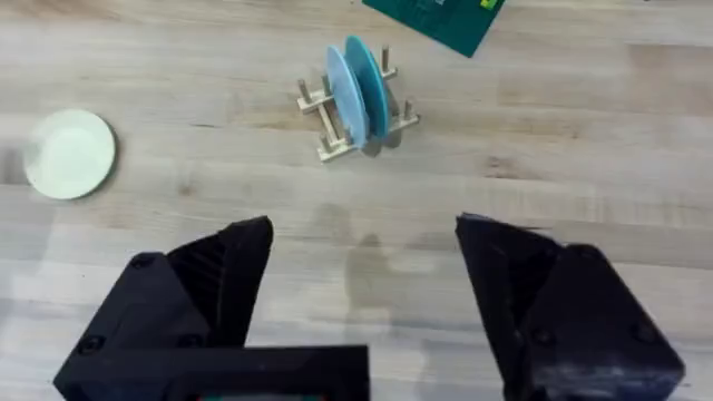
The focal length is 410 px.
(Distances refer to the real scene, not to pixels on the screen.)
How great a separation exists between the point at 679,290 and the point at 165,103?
0.651 m

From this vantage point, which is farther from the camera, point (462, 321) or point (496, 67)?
point (496, 67)

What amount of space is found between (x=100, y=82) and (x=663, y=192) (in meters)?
0.708

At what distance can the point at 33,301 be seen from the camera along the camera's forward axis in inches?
19.13

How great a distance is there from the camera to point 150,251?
0.492 meters

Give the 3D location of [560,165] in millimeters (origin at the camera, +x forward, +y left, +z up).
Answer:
(487, -238, 35)

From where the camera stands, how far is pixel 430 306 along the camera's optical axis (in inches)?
18.38

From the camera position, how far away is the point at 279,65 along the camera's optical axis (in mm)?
522

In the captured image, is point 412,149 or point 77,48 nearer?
point 412,149

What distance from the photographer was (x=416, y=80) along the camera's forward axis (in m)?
0.511

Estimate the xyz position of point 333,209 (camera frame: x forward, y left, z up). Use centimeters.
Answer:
(48.9, 3.3, -1.8)

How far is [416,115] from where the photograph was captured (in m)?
0.495

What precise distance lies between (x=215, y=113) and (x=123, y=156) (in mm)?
127

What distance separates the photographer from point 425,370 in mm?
456

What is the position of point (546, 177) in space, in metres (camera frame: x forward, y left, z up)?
(0.486, -0.220, 0.020)

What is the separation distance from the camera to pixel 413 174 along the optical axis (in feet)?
1.615

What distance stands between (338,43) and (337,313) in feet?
1.100

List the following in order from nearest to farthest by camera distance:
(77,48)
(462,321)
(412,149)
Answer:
(462,321), (412,149), (77,48)

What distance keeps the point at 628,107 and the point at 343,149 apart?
0.351 metres

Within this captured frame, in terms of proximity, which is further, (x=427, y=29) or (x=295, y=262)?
(x=427, y=29)

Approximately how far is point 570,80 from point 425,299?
0.323 meters

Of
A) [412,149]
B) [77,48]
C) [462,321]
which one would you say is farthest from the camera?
[77,48]

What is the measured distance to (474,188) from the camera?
19.16 inches
